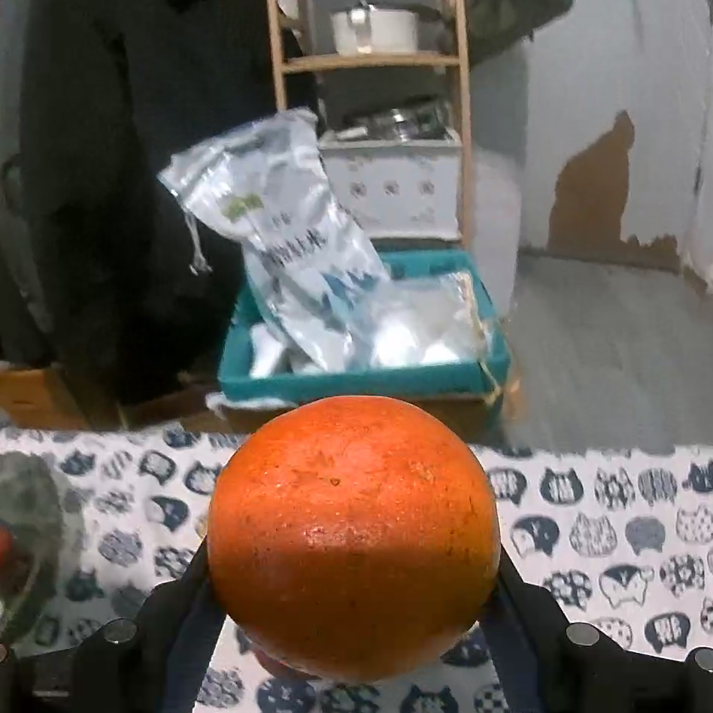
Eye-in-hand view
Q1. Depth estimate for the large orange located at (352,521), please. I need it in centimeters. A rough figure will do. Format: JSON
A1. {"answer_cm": 8}

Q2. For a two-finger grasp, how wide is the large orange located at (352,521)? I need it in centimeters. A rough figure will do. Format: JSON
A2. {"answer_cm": 6}

